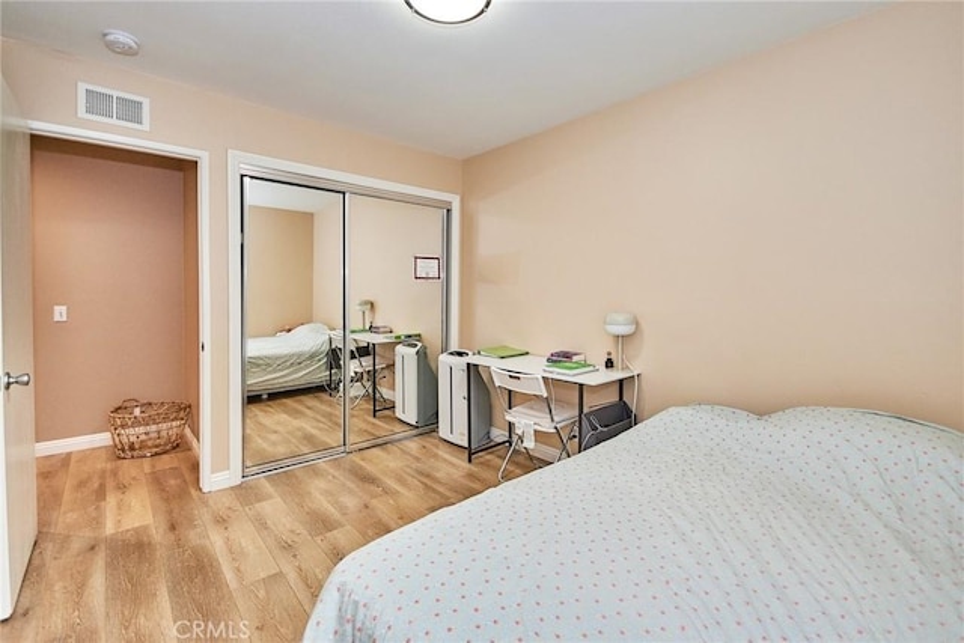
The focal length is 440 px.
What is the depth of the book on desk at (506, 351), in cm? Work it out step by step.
Edges: (478, 351), (528, 352)
Physical size ≈ 39.3 cm
Size in pixels = sqrt((528 - 478)^2 + (352 - 351)^2) = 50 px
Distance from the camera = focal length * physical size / size in pixels = 440 * 39.3 / 50 = 345.8 cm
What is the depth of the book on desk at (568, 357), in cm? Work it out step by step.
Edges: (546, 357), (585, 357)
Physical size ≈ 26.8 cm
Size in pixels = 585 - 546 = 39 px
Distance from the camera = focal length * physical size / size in pixels = 440 * 26.8 / 39 = 302.4 cm
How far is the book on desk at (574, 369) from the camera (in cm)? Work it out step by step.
Edges: (543, 368), (597, 368)
Physical size ≈ 34.1 cm
Size in pixels = 597 - 543 = 54 px
Distance from the camera = focal length * physical size / size in pixels = 440 * 34.1 / 54 = 277.9 cm
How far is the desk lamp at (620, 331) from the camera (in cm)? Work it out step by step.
Edges: (619, 312), (619, 369)
Physical size ≈ 34.9 cm
Size in pixels = 369 - 312 = 57 px
Distance from the camera = focal length * physical size / size in pixels = 440 * 34.9 / 57 = 269.4 cm
